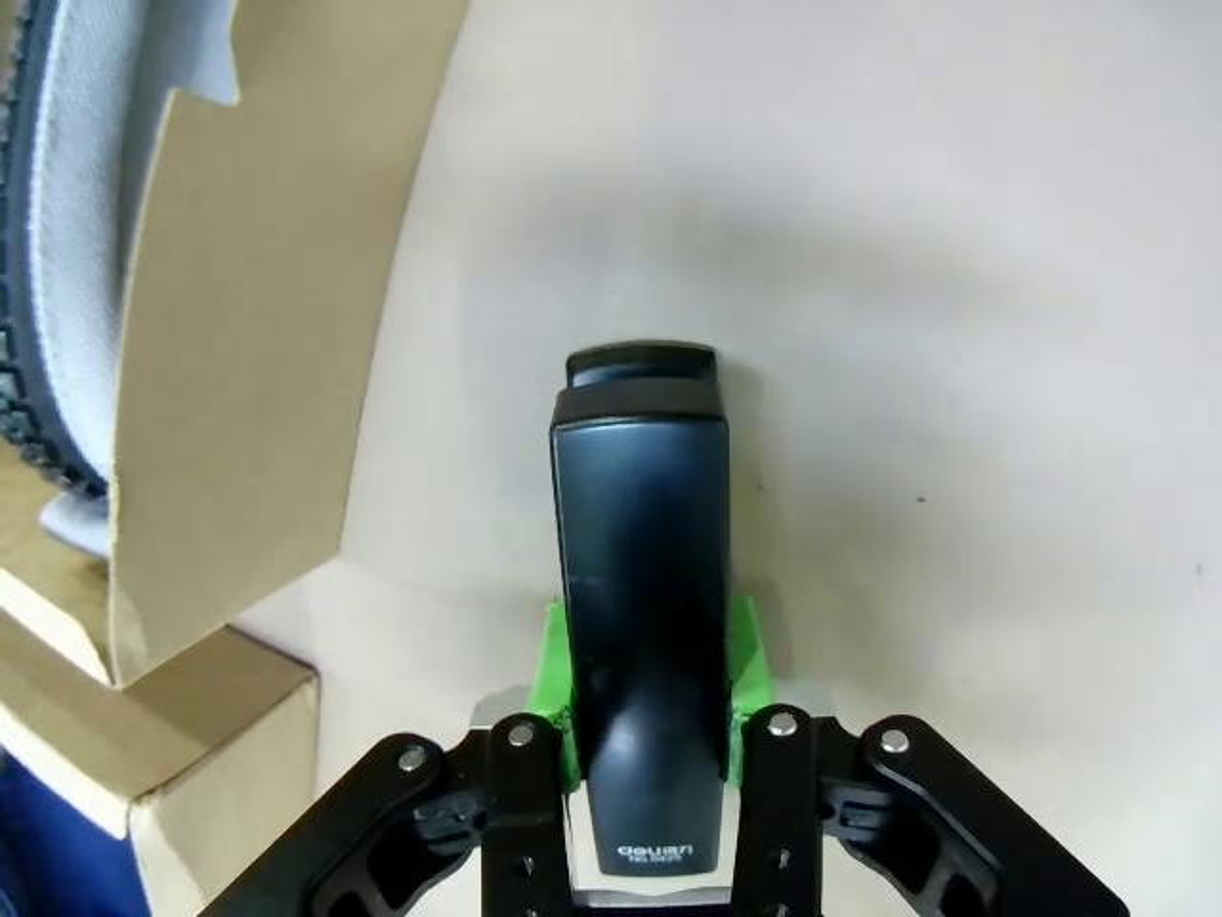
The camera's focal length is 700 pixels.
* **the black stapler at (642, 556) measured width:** 26 mm.
